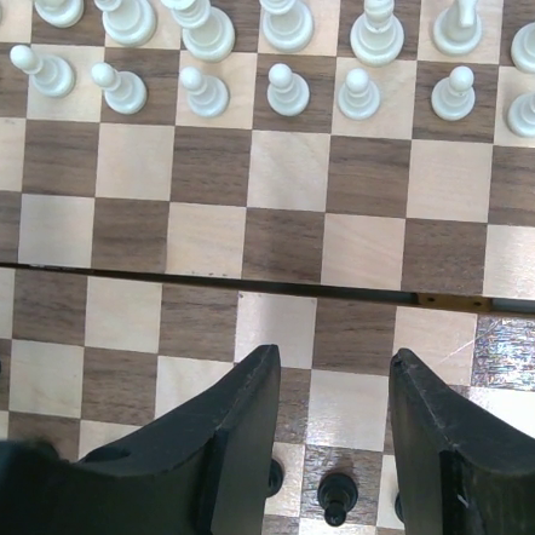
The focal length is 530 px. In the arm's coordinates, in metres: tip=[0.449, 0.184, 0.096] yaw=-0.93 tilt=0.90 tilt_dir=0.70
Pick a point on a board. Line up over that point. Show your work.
Board: pixel (409, 202)
Going straight down, the gripper lands at: (341, 346)
Gap right in the image ≈ 0.026 m
Gap up in the image ≈ 0.054 m
Image right, in the arm's axes = (cos(yaw), sin(yaw)) = (cos(-0.93), sin(-0.93)) = (0.598, -0.802)
Image up, in the arm's axes = (-sin(yaw), cos(yaw)) = (0.802, 0.598)
Move = gap right × image right + gap up × image up = 0.026 × (0.598, -0.802) + 0.054 × (0.802, 0.598) = (0.059, 0.011) m
New position = tip + move = (0.449, 0.184) + (0.059, 0.011) = (0.508, 0.195) m
Distance to move = √(0.059² + 0.011²) = 0.060 m
Already lined up (within 0.02 m)? 0.060 ≥ 0.02, so no
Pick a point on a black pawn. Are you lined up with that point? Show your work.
Black pawn: pixel (338, 489)
Going straight down, the gripper lands at: (341, 346)
Gap right in the image ≈ -0.001 m
Gap up in the image ≈ -0.054 m
Image right, in the arm's axes = (cos(yaw), sin(yaw)) = (cos(-0.93), sin(-0.93)) = (0.598, -0.802)
Image up, in the arm's axes = (-sin(yaw), cos(yaw)) = (0.802, 0.598)
Move = gap right × image right + gap up × image up = -0.001 × (0.598, -0.802) + (-0.054) × (0.802, 0.598) = (-0.044, -0.031) m
New position = tip + move = (0.449, 0.184) + (-0.044, -0.031) = (0.405, 0.153) m
Distance to move = √((-0.044)² + (-0.031)²) = 0.054 m
Lined up (within 0.02 m)? 0.054 ≥ 0.02, so no
